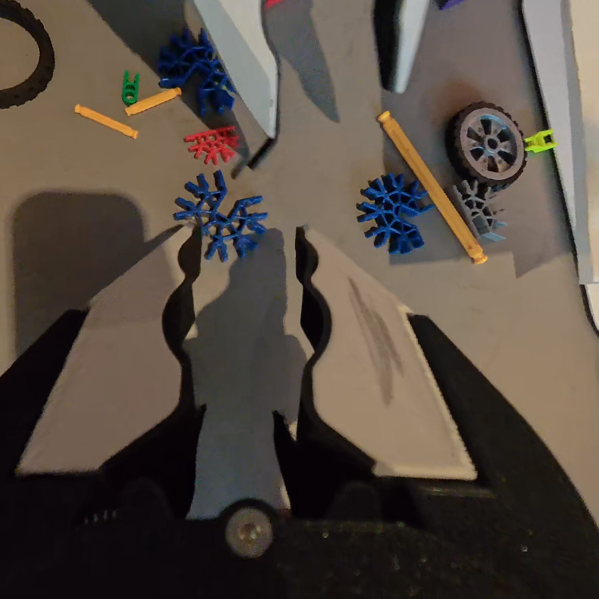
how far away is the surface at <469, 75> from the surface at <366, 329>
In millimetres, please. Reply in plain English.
Estimated: 197 millimeters.
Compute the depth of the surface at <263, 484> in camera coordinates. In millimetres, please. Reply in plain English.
Looks like 165 millimeters.
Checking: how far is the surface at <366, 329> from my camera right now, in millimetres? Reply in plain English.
Looks like 93 millimeters.
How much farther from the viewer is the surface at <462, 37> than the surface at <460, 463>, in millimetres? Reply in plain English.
155 millimeters more distance.
